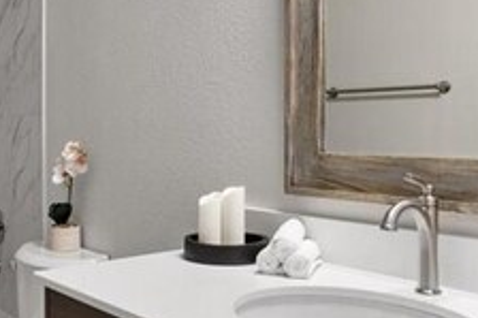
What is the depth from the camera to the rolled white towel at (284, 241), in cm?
127.9
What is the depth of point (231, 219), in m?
1.409
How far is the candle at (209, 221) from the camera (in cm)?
141.1
